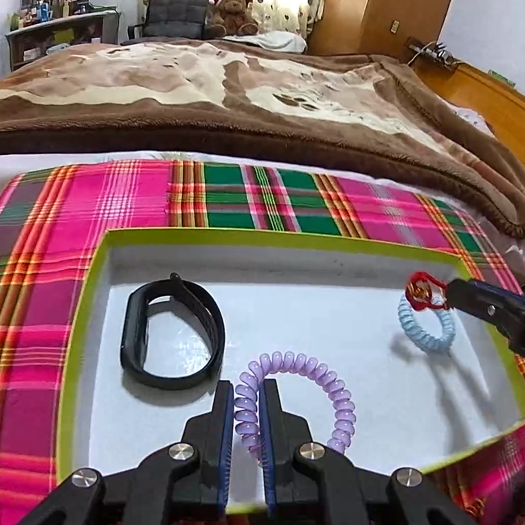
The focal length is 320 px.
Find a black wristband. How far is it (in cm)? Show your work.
Position in the image: (187, 294)
Endpoints: (124, 324), (225, 339)
Span in the image = sqrt((225 - 124)^2 + (339 - 324)^2) = 102 px
Real span ≈ 5.3 cm
Distance from the camera = focal length * real span / span in the image = 320 * 5.3 / 102 = 16.6 cm
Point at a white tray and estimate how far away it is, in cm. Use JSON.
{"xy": [321, 296], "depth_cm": 21.2}
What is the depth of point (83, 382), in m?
0.14
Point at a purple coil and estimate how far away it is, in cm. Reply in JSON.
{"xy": [281, 363], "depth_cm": 13.5}
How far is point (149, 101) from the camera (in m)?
0.51
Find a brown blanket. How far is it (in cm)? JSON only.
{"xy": [365, 115], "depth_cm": 79.1}
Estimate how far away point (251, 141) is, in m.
0.40
